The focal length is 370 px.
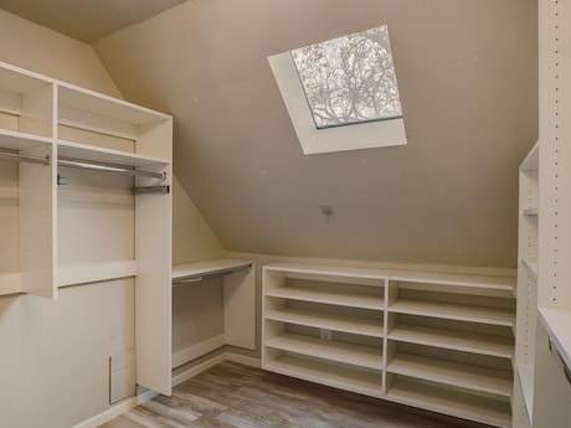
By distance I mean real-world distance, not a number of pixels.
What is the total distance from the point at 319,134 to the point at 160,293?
153 cm

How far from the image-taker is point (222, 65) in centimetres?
218

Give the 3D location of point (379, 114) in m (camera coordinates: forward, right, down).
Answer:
(2.36, 0.58, -0.62)

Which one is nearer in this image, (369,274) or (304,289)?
(369,274)

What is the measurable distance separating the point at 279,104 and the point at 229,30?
49 cm

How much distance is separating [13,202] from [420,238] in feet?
8.32

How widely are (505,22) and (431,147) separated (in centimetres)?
68

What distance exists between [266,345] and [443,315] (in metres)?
1.38

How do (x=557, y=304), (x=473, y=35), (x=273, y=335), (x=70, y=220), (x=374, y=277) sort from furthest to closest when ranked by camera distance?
(x=273, y=335)
(x=374, y=277)
(x=70, y=220)
(x=473, y=35)
(x=557, y=304)

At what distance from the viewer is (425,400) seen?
2498 mm

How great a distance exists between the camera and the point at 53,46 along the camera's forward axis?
224 centimetres

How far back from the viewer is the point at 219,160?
277cm

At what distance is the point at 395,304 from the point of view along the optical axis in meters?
2.68

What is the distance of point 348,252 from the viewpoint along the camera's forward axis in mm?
3028

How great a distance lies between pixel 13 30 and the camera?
2.04 metres

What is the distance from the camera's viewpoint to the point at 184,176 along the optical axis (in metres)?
3.05

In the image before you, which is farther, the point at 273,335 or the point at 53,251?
the point at 273,335

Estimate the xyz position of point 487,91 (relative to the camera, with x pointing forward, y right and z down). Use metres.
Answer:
(1.83, 0.96, -0.58)

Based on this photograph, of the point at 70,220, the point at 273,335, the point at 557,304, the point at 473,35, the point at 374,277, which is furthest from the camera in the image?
the point at 273,335

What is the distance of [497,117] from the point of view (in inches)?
74.8

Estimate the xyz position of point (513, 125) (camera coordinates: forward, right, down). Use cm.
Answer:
(190, 112, -43)

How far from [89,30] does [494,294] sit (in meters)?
3.09

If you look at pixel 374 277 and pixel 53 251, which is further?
pixel 374 277
